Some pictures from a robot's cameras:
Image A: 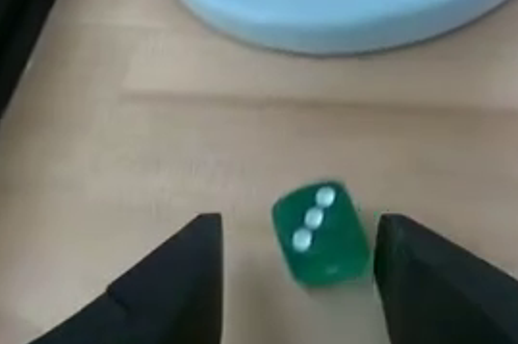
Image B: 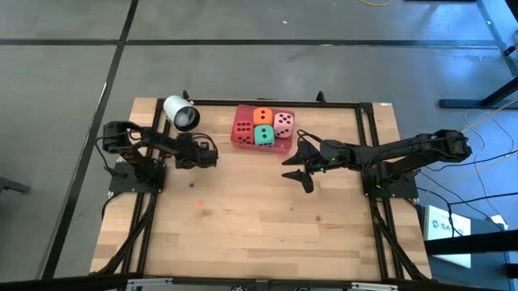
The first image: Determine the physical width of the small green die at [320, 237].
roughly 1.5 centimetres
